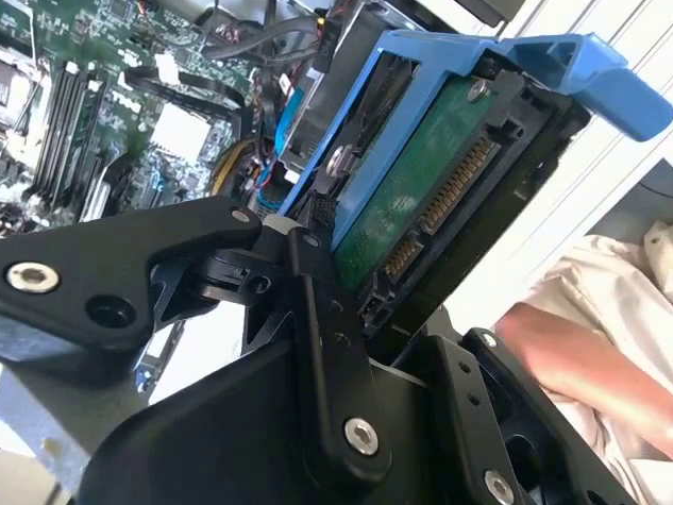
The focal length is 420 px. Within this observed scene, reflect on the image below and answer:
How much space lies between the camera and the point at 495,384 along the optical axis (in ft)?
0.357

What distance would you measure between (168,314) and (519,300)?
59.6 centimetres

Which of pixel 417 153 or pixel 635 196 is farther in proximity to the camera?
pixel 635 196

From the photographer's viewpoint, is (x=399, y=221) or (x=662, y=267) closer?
(x=399, y=221)

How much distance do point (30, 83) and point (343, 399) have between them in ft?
1.471

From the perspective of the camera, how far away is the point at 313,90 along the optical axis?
0.270m

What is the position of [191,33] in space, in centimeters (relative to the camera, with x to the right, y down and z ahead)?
(-12.5, -18.9, 35.9)

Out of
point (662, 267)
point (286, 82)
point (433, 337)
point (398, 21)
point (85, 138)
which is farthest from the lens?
point (662, 267)

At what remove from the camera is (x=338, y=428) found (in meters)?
0.064

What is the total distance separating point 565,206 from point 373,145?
42.7 centimetres

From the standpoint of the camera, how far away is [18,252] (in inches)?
2.58

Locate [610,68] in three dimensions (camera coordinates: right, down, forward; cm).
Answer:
(4.9, -3.3, 7.4)

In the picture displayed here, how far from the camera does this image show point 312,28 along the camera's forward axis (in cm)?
19.1

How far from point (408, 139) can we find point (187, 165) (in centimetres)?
34.8

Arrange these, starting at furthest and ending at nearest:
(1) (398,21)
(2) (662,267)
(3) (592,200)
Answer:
(2) (662,267) → (3) (592,200) → (1) (398,21)

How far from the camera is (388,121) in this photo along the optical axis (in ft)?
0.435

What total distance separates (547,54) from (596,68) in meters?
0.013

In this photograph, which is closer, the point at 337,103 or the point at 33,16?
the point at 337,103

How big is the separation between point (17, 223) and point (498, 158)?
1.672 ft

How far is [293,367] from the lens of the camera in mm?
79

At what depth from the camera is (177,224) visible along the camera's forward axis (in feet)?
0.299

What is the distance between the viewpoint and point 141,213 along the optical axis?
0.292 ft

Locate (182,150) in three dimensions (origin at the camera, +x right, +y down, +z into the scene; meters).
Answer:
(-0.149, -0.099, 0.404)
